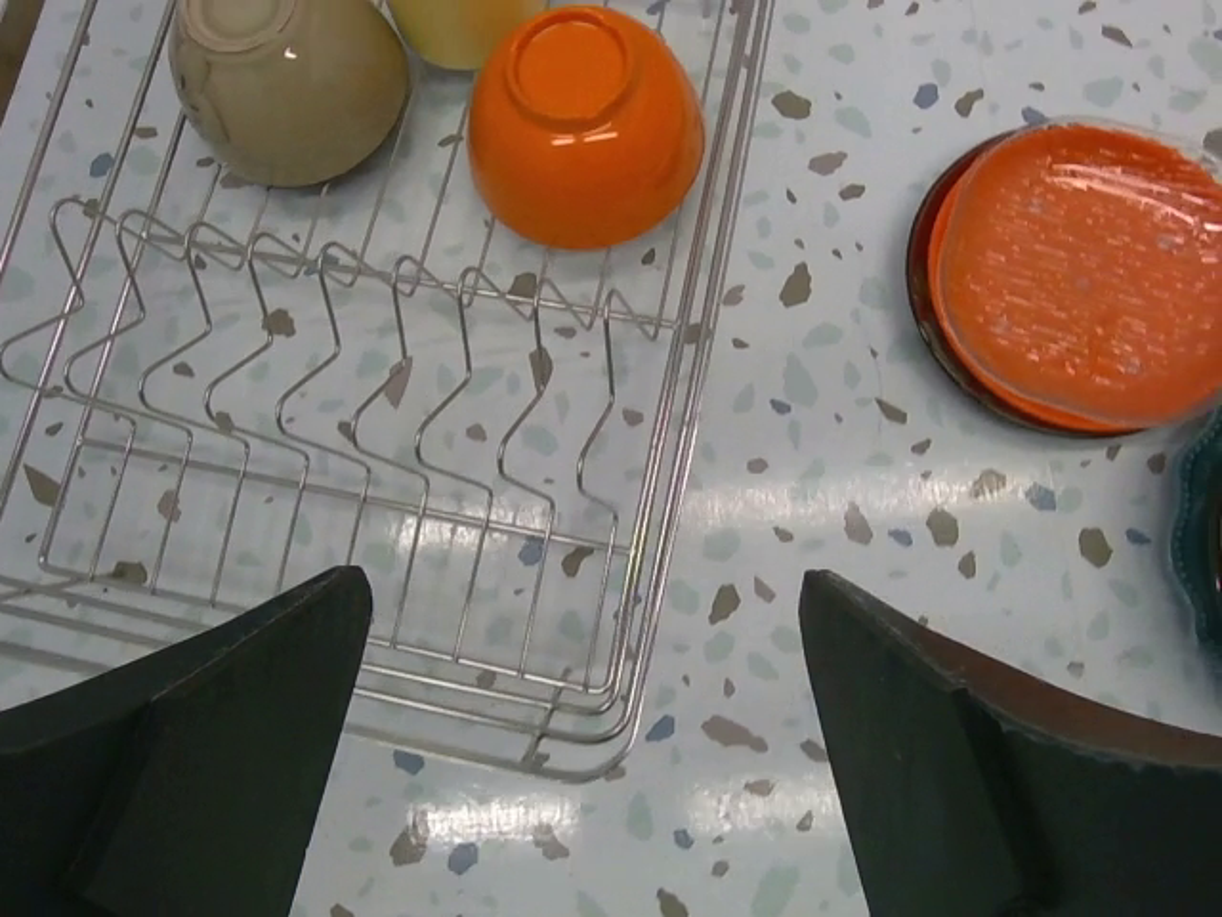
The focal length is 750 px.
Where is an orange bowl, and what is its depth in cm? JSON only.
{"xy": [587, 128], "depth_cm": 31.2}
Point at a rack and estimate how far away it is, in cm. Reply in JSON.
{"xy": [264, 386], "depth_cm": 38.4}
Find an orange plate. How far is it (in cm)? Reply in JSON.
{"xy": [1075, 268], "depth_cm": 35.2}
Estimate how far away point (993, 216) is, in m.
0.35
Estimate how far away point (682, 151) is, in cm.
33.9
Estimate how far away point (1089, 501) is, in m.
0.35
